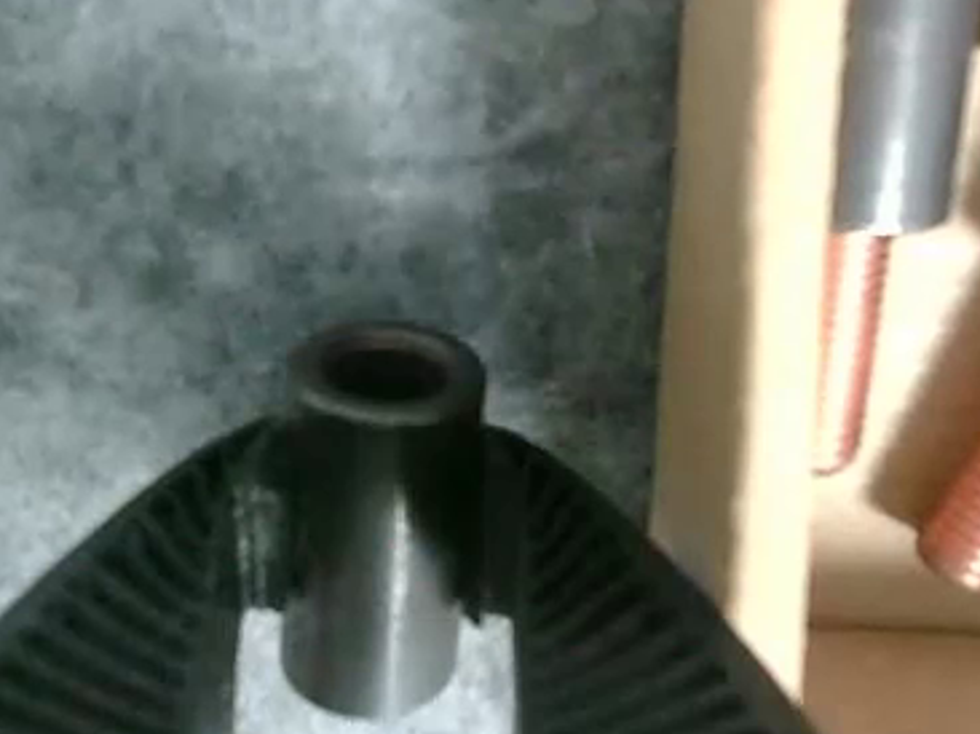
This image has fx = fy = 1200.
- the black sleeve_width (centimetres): 1.9
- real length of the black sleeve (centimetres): 3.8
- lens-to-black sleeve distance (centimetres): 10.8
